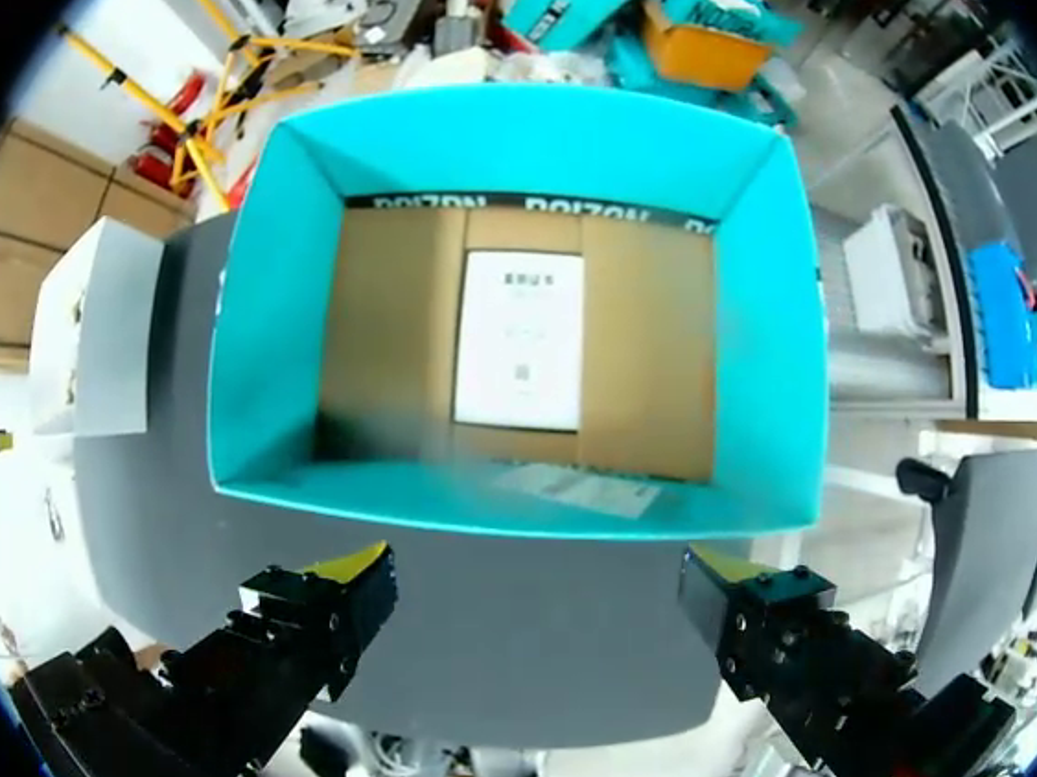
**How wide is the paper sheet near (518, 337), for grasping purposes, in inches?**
4.4 in

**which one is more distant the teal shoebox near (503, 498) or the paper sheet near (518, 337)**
the paper sheet

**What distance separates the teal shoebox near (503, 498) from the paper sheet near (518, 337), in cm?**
15.9 cm

